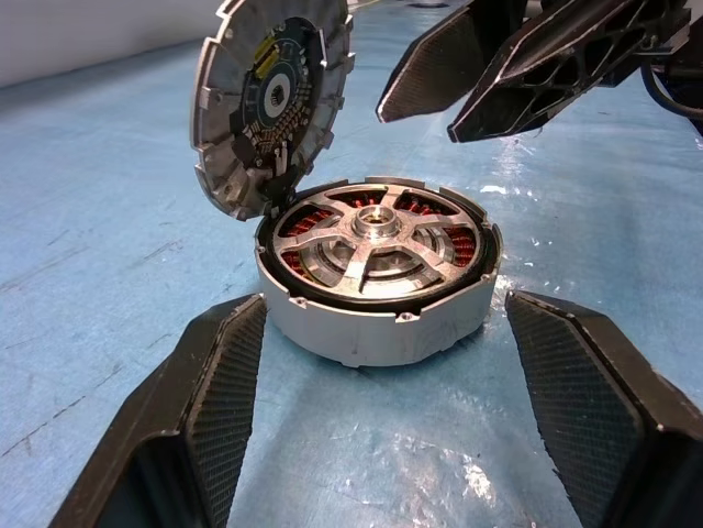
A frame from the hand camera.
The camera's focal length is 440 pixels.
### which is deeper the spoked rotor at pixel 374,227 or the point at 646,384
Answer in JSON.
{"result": "spoked rotor at pixel 374,227"}

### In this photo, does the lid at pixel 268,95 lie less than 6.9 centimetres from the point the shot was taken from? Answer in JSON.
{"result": false}

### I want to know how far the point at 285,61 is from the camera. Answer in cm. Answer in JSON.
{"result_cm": 13.9}

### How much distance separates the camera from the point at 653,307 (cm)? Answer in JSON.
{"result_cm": 17.6}

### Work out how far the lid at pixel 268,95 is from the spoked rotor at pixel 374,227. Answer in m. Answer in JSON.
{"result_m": 0.058}

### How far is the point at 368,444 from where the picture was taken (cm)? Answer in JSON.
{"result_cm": 12.8}

